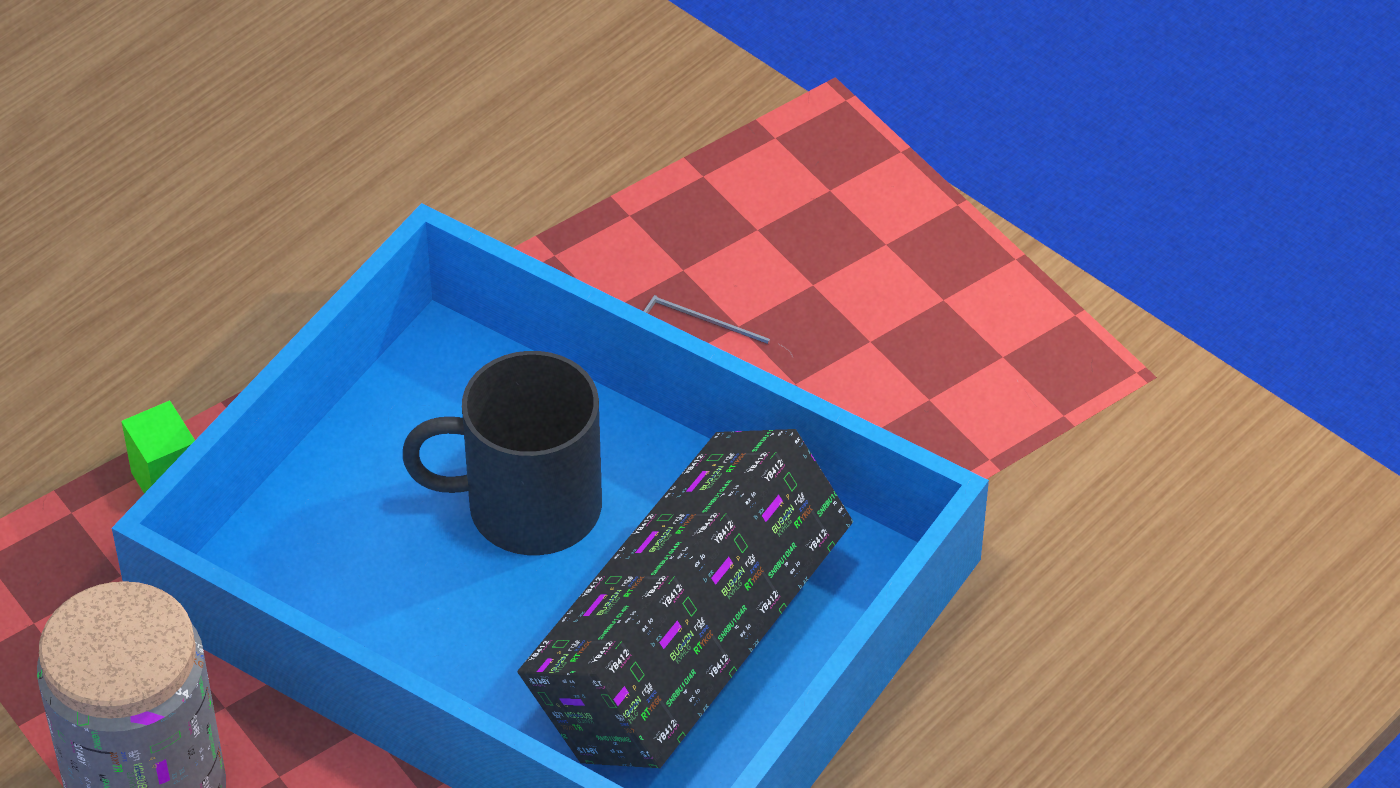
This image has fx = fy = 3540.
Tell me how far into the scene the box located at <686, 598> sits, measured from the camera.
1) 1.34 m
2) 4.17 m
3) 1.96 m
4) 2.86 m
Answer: 3) 1.96 m
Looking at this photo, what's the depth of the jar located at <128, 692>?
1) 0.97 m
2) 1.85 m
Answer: 2) 1.85 m
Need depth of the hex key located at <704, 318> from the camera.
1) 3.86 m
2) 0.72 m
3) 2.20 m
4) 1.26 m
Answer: 3) 2.20 m
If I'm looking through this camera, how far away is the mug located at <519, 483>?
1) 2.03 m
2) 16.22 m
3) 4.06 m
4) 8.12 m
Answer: 1) 2.03 m
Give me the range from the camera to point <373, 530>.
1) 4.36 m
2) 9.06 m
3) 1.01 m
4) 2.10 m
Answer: 4) 2.10 m
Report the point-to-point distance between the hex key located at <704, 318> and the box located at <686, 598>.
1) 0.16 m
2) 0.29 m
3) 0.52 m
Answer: 2) 0.29 m
